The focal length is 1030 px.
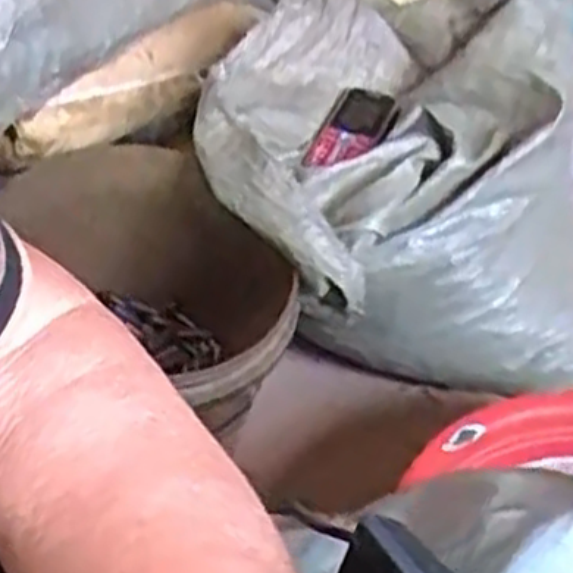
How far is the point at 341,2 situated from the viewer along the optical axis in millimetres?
978

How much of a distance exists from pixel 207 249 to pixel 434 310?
21.6cm

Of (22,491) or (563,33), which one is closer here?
(22,491)

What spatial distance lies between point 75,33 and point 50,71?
0.045m

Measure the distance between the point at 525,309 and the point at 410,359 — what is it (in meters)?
0.120

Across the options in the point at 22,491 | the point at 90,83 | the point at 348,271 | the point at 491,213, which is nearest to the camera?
the point at 22,491

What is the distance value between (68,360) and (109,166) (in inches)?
23.75

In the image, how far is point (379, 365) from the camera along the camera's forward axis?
41.36 inches

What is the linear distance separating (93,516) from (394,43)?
78.1 cm

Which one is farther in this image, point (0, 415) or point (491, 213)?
point (491, 213)

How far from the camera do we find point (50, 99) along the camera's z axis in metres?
0.924

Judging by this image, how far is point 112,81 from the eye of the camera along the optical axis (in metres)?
1.022

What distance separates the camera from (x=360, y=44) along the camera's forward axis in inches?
38.54

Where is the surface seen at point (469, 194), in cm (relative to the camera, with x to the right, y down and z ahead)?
(15.8, -7.9, 89.9)

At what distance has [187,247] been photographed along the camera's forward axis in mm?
882

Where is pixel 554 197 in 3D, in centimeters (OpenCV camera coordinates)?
(26.9, -8.9, 105.1)

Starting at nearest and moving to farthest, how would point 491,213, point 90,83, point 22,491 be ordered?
point 22,491, point 491,213, point 90,83

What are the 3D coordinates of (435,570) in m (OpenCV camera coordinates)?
(0.039, 0.076, 0.275)

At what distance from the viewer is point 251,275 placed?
865mm

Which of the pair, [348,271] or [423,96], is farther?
[423,96]

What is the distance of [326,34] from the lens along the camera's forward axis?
974mm

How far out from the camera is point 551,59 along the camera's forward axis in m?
0.878

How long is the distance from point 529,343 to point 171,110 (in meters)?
0.438
